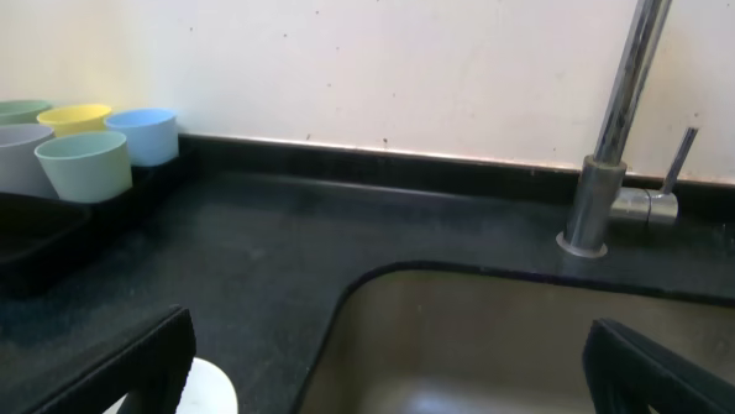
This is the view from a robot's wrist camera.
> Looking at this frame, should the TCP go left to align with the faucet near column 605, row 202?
Nope.
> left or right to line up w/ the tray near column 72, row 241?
Left.
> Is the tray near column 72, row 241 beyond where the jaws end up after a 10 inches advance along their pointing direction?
Nope.
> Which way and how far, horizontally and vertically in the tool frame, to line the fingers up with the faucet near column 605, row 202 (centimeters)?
Right 19.3 centimeters, then down 11.0 centimeters.
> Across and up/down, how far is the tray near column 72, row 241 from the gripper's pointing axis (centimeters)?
Left 28.6 centimeters, then down 12.9 centimeters.
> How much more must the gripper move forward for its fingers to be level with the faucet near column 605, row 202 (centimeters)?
25.9 centimeters.
